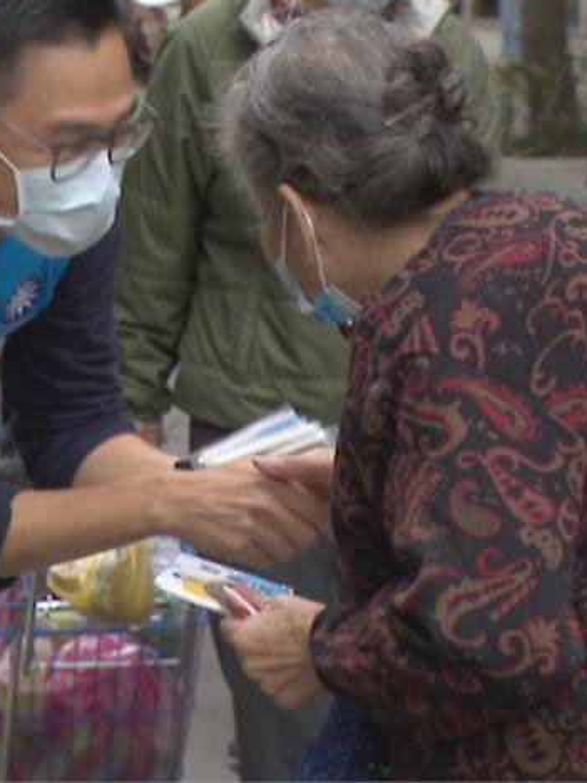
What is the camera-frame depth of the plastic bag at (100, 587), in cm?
332.8
